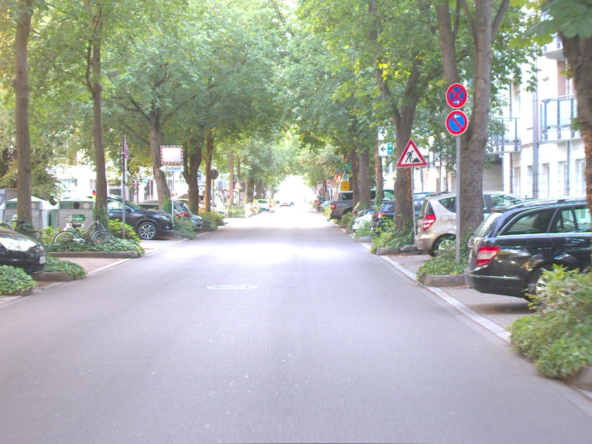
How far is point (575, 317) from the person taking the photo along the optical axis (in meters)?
10.8

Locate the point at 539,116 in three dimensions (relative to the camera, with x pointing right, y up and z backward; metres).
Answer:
(9.43, 4.07, -48.97)

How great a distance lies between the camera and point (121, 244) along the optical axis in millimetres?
34243

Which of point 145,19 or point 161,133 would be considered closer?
point 145,19

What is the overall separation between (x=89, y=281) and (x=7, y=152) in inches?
1645

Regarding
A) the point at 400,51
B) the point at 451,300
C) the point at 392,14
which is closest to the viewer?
the point at 451,300

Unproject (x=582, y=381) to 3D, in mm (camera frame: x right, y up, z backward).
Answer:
(2253, -1245, -9933)

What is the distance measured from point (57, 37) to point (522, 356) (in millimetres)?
21227

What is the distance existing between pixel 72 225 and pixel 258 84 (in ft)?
50.1

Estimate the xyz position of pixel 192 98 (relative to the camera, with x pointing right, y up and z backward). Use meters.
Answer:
(-4.06, 4.83, -49.90)

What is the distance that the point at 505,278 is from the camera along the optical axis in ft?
52.9

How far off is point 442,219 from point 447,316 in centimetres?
1295

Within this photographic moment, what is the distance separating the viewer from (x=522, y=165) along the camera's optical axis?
5217cm

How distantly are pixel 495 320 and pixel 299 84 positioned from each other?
1238 inches

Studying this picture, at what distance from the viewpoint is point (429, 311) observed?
17.1 m

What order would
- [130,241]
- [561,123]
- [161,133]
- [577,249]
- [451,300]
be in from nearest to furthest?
1. [577,249]
2. [451,300]
3. [130,241]
4. [561,123]
5. [161,133]

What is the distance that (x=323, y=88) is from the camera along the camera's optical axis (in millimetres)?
48216

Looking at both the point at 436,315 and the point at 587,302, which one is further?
the point at 436,315

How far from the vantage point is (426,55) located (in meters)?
29.9

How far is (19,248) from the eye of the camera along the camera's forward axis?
21619mm

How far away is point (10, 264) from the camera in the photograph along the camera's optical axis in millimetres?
21752

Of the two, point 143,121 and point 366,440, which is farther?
point 143,121

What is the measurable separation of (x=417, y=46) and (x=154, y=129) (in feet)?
78.5
